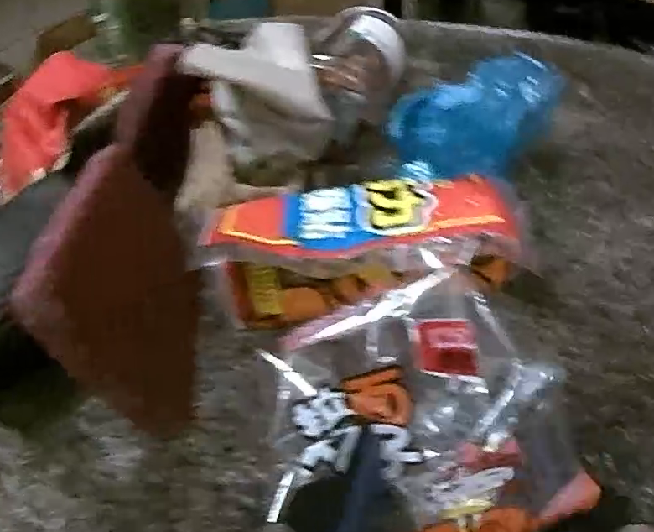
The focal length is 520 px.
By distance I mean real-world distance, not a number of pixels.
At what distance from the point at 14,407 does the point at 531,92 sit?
9.26 inches

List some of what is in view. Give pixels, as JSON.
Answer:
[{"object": "clear snack wrapper", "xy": [427, 418]}]

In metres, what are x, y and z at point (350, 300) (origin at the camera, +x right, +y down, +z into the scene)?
(0.007, 0.011, 0.157)

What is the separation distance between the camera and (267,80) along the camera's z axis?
18.3 cm

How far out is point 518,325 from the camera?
6.38 inches

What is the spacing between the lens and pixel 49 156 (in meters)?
0.205

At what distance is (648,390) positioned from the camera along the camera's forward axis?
0.437 ft

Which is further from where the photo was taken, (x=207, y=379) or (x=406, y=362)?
(x=207, y=379)

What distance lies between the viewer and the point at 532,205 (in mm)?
218

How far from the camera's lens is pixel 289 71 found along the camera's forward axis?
0.626 ft

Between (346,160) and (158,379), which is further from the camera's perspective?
(346,160)

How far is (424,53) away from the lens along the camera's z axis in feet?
1.310

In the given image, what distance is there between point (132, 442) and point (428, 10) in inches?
34.94

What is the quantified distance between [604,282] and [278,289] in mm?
119

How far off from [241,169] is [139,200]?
4.1 cm

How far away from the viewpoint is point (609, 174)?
9.26 inches

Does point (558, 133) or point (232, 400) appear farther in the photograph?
point (558, 133)

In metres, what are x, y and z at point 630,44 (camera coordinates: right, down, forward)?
(0.478, -0.385, 0.697)
